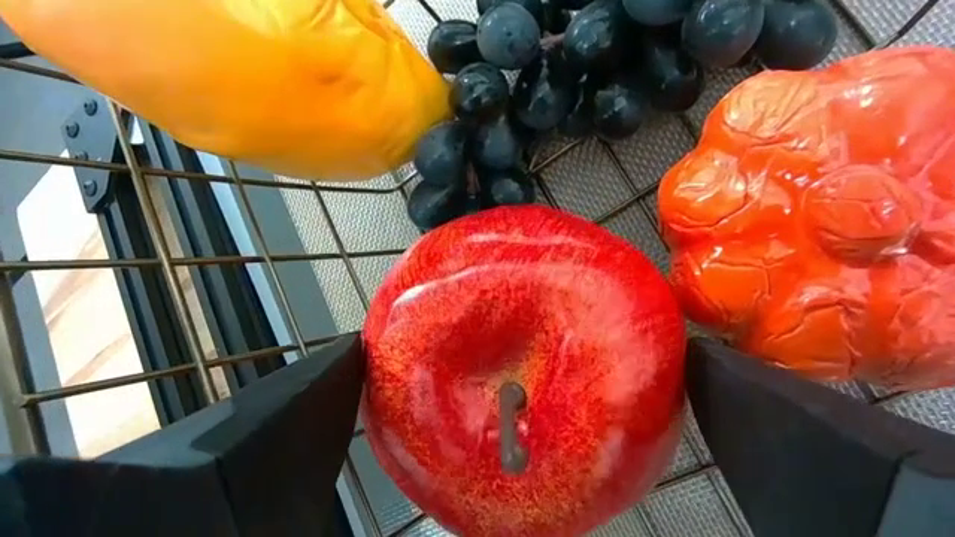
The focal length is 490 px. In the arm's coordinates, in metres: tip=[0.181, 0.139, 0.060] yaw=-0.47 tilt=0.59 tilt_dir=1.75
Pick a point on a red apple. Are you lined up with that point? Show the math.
Red apple: pixel (523, 373)
Going straight down, the gripper lands at: (526, 357)
Error right in the picture ≈ 0.001 m
Error up in the picture ≈ -0.003 m
Picture right, in the arm's axes = (cos(yaw), sin(yaw)) = (cos(-0.47), sin(-0.47)) = (0.892, -0.453)
Picture up, in the arm's axes = (-sin(yaw), cos(yaw)) = (0.453, 0.892)
Move = error right × picture right + error up × picture up = 0.001 × (0.892, -0.453) + (-0.003) × (0.453, 0.892) = (0.000, -0.003) m
Target = tip + move = (0.181, 0.139) + (0.000, -0.003) = (0.181, 0.136) m
Length of the move = √(0.000² + (-0.003)²) = 0.003 m
Lined up (within 0.02 m)? 0.003 < 0.02, so yes
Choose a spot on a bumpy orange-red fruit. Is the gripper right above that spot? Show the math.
Bumpy orange-red fruit: pixel (821, 223)
Going straight down, the gripper lands at: (526, 357)
Error right in the picture ≈ 0.062 m
Error up in the picture ≈ 0.028 m
Picture right, in the arm's axes = (cos(yaw), sin(yaw)) = (cos(-0.47), sin(-0.47)) = (0.892, -0.453)
Picture up, in the arm's axes = (-sin(yaw), cos(yaw)) = (0.453, 0.892)
Move = error right × picture right + error up × picture up = 0.062 × (0.892, -0.453) + 0.028 × (0.453, 0.892) = (0.068, -0.003) m
Target = tip + move = (0.181, 0.139) + (0.068, -0.003) = (0.249, 0.136) m
Length of the move = √(0.068² + (-0.003)²) = 0.068 m
Lined up (within 0.02 m)? 0.068 ≥ 0.02, so no
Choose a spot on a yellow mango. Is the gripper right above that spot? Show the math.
Yellow mango: pixel (239, 75)
Going straight down, the gripper lands at: (526, 357)
Error right in the picture ≈ -0.062 m
Error up in the picture ≈ 0.067 m
Picture right, in the arm's axes = (cos(yaw), sin(yaw)) = (cos(-0.47), sin(-0.47)) = (0.892, -0.453)
Picture up, in the arm's axes = (-sin(yaw), cos(yaw)) = (0.453, 0.892)
Move = error right × picture right + error up × picture up = -0.062 × (0.892, -0.453) + 0.067 × (0.453, 0.892) = (-0.025, 0.088) m
Target = tip + move = (0.181, 0.139) + (-0.025, 0.088) = (0.156, 0.227) m
Length of the move = √((-0.025)² + 0.088²) = 0.091 m
Lined up (within 0.02 m)? 0.091 ≥ 0.02, so no
